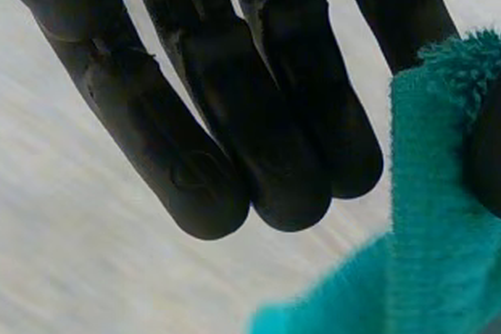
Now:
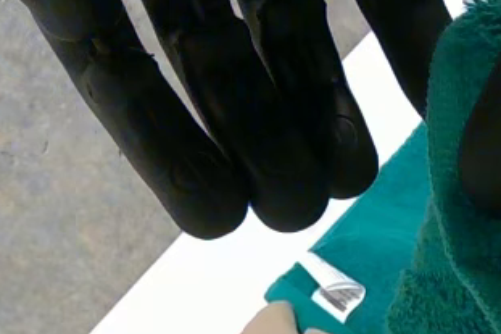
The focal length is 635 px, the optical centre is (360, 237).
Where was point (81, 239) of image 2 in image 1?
out of view
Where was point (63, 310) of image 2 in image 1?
out of view
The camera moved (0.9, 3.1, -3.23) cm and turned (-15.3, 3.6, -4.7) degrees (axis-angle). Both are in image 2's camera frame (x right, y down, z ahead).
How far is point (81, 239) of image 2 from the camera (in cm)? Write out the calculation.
Same point in image 1: out of view, so can't triangulate
Depth by eye ≈ 63.6 cm
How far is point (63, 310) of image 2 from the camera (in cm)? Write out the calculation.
Same point in image 1: out of view, so can't triangulate
Depth by eye ≈ 65.0 cm
